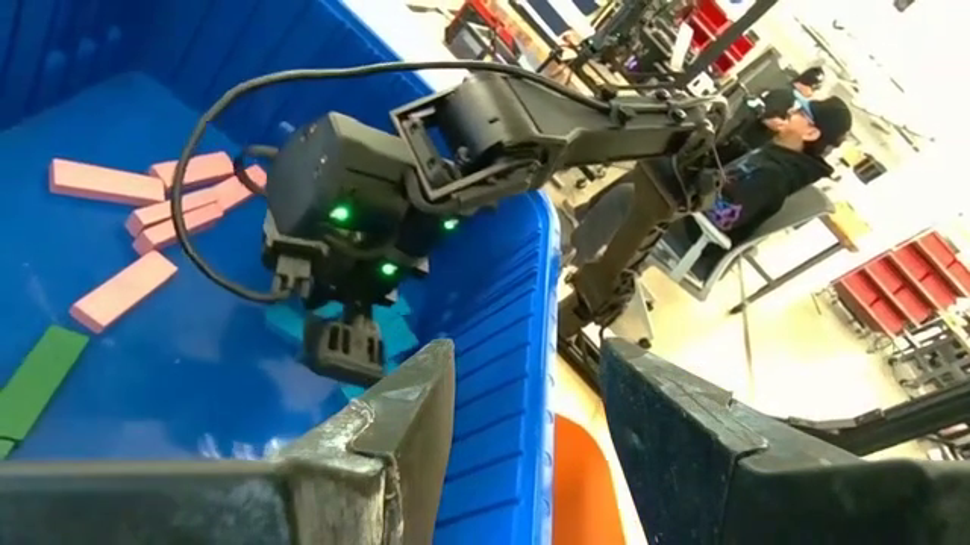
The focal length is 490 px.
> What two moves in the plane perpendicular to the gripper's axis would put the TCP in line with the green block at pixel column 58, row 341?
Left: 23.6 cm, then down: 6.4 cm
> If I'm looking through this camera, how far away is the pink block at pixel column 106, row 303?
28.0 cm
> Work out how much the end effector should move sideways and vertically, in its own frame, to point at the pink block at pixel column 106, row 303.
Left: 23.0 cm, then down: 5.5 cm
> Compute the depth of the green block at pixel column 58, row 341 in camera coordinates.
25.5 cm
